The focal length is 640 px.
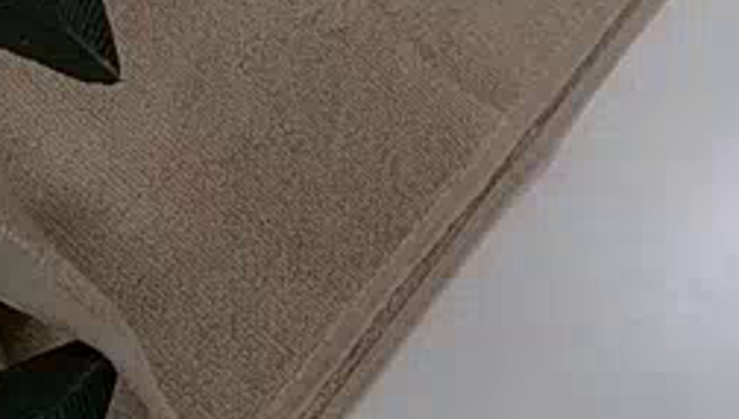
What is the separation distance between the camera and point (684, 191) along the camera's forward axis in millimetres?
288

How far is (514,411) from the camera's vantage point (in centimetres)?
25.5

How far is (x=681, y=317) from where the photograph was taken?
0.891 feet

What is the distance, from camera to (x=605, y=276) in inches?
10.88

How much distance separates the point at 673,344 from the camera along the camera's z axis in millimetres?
268

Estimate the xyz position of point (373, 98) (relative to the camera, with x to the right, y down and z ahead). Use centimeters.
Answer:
(0.2, -4.7, 27.1)

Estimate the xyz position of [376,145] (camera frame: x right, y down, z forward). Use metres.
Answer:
(0.003, -0.027, 0.266)

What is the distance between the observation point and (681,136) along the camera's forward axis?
0.972 ft

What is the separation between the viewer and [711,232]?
283 millimetres

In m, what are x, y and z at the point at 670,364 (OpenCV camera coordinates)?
(0.125, 0.065, 0.266)

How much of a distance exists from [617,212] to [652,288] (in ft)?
0.118

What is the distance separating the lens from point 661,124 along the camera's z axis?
29.8cm

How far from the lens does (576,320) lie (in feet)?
0.885
